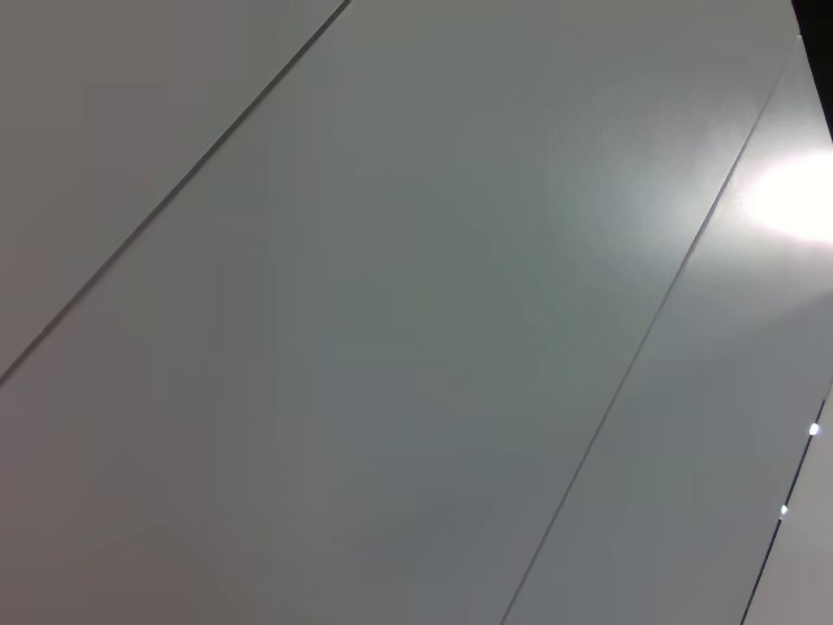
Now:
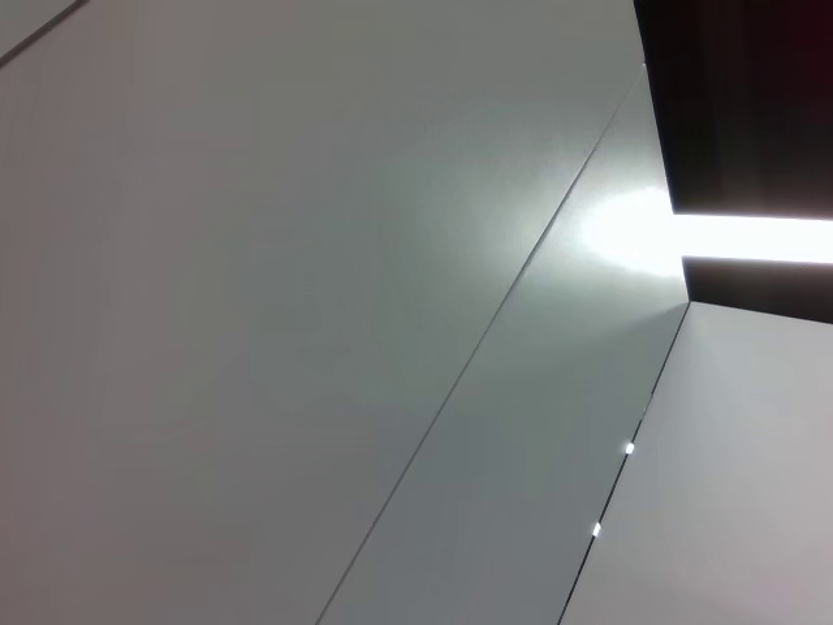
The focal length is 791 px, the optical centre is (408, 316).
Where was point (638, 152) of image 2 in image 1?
[801, 127]
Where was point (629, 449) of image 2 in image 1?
[813, 430]
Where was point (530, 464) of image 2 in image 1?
[707, 449]
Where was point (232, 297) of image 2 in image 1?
[416, 311]
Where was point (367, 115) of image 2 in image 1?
[524, 130]
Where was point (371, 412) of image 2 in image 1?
[546, 406]
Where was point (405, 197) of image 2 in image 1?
[564, 202]
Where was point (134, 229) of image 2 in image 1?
[334, 261]
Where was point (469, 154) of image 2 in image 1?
[623, 152]
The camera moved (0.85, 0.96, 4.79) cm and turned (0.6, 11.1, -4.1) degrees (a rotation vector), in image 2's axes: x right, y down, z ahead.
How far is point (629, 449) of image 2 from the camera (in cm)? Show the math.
Match in image 1: (813, 430)
Lens distortion: small
Corrected for the turn = (813, 430) rotated by (-0.6, -11.1, 4.1) degrees = (627, 451)
Shift in x = 627 - 629 = -2 px, too small to triangulate
Depth by eye: about 100.1 cm
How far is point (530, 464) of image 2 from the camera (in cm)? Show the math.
Match in image 1: (707, 449)
Lens distortion: small
Corrected for the turn = (707, 449) rotated by (-0.6, -11.1, 4.1) degrees = (533, 465)
Shift in x = 533 - 530 = 3 px, too small to triangulate
Depth by eye: about 78.9 cm
